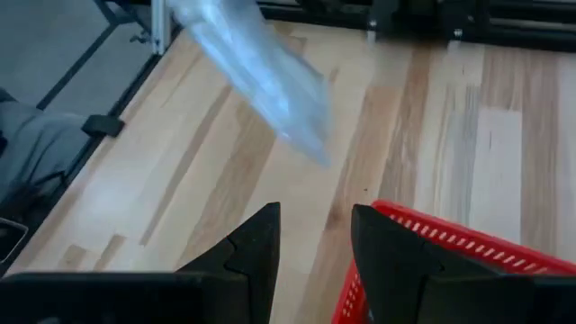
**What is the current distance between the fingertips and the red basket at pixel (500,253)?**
19.9 cm

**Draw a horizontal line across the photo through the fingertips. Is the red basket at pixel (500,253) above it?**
no

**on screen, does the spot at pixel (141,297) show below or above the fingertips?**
below

